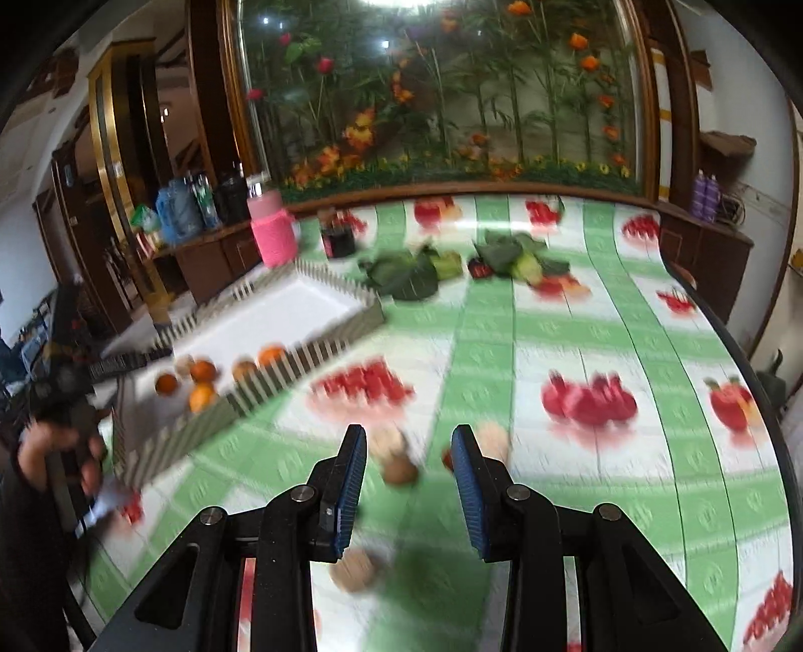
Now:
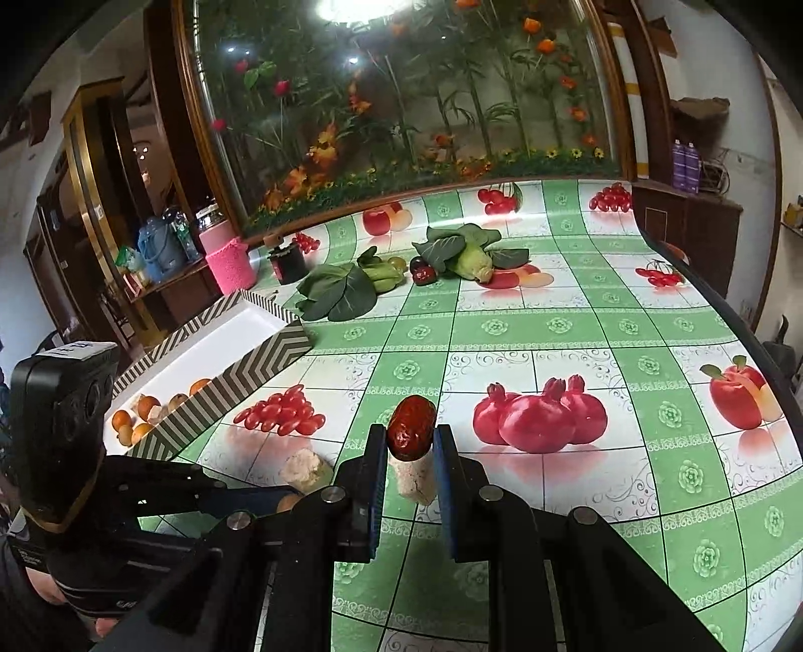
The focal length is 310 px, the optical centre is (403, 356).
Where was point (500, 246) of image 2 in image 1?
[546, 256]
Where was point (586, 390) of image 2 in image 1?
[622, 386]
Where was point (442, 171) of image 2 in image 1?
[475, 169]
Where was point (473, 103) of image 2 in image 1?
[511, 107]
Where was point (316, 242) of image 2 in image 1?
[364, 225]
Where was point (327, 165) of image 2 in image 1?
[362, 148]
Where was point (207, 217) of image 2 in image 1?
[258, 186]
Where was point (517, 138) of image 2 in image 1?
[549, 147]
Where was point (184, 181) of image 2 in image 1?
[212, 147]
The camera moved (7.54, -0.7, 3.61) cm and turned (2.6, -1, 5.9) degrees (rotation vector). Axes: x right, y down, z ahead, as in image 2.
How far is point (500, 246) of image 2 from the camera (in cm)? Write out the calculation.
Match in image 1: (546, 256)
Lens distortion: too large to triangulate
Depth by eye ≈ 39.8 cm
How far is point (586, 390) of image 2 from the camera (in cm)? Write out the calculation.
Match in image 1: (622, 386)
Lens distortion: too large to triangulate
Depth by eye ≈ 18.5 cm
